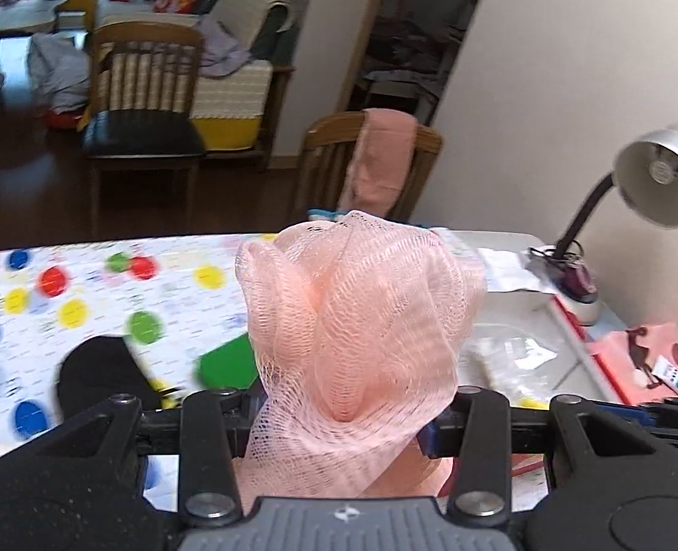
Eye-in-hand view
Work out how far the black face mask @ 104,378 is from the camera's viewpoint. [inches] ~16.2 inches
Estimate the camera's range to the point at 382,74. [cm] ~325.2 centimetres
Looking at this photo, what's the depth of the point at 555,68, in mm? ~916 millimetres
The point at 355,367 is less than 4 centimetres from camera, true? no
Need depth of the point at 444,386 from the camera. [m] ~0.105 metres
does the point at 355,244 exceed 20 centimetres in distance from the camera no
